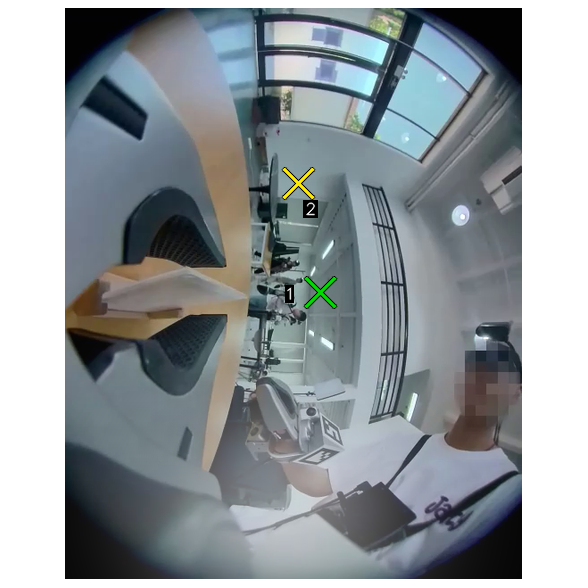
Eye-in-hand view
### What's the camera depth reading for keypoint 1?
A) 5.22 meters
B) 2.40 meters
A

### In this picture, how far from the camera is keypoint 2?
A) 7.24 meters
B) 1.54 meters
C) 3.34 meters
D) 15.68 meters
C

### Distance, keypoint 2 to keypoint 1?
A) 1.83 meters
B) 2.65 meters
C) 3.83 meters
C

